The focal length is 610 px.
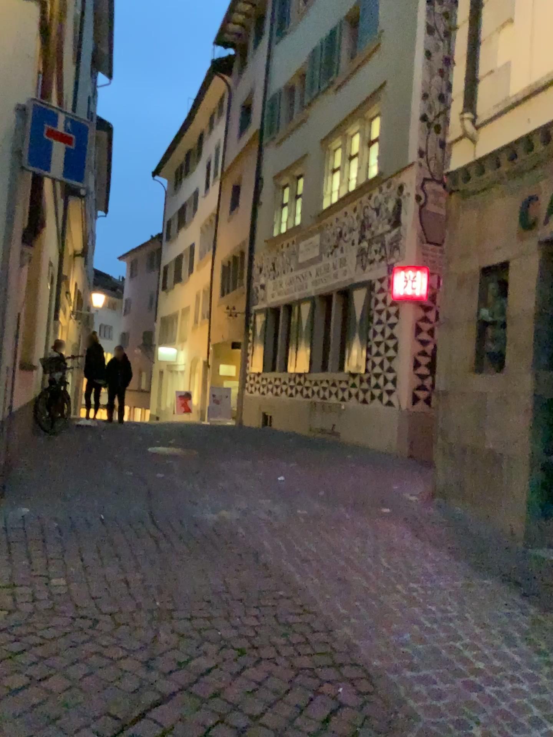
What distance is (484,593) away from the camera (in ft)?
12.6

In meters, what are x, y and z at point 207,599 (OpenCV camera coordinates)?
(-0.38, 1.32, 3.34)

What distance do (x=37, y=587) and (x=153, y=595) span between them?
603 mm

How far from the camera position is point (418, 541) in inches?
188

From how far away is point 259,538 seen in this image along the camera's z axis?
4.53m

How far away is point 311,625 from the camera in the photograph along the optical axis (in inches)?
125

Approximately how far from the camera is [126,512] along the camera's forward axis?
4.74m

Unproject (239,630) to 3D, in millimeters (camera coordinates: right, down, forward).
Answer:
(-181, 1343, 3010)

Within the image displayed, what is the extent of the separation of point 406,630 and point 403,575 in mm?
797

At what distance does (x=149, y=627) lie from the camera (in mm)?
2910

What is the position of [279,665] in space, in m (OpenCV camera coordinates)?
(0.02, 1.38, 2.73)

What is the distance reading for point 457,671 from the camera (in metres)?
2.89

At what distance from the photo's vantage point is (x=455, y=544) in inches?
186

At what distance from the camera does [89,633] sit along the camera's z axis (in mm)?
2775
